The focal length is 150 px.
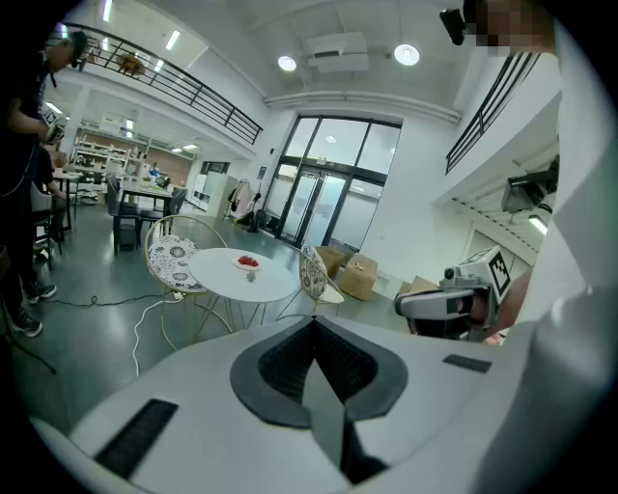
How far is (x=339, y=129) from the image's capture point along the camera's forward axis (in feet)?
12.200

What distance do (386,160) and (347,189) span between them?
1.325 metres

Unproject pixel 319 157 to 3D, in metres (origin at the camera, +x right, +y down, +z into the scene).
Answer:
(0.234, -2.598, 3.982)

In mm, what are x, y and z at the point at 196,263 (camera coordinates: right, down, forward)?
(-470, 79, 508)

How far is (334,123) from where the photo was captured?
376.2 cm

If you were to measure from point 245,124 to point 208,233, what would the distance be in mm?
3884

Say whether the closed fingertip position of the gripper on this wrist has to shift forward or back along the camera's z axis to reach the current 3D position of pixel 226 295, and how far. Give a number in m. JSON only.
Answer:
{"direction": "forward", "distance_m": 0.305}

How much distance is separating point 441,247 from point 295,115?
19.047 ft

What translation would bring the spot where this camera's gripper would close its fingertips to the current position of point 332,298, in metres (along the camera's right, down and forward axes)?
(0.151, 0.349, 0.937)

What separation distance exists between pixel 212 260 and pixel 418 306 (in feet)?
2.418

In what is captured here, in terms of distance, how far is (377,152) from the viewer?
3.363 meters

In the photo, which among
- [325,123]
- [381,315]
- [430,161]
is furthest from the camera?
[325,123]

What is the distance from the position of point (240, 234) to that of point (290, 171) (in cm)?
249.6

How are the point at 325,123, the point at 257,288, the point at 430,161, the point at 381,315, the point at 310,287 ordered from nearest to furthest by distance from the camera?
the point at 257,288 < the point at 310,287 < the point at 381,315 < the point at 430,161 < the point at 325,123

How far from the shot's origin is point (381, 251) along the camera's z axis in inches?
125.48

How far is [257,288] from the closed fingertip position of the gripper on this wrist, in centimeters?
48.7

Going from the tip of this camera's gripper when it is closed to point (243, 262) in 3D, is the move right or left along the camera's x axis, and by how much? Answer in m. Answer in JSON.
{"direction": "left", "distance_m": 0.335}

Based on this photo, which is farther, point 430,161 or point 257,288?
point 430,161

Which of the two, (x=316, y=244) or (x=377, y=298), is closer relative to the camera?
(x=377, y=298)

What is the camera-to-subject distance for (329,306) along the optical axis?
6.434 feet

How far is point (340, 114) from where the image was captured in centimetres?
358.0

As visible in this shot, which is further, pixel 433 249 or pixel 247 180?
pixel 247 180

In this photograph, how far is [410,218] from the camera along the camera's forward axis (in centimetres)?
289.6

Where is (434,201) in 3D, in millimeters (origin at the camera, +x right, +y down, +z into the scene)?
(2648, -943, 2545)

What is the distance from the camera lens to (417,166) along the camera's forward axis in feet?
9.025

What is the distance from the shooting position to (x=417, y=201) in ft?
9.224

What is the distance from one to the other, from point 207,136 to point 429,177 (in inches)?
234.39
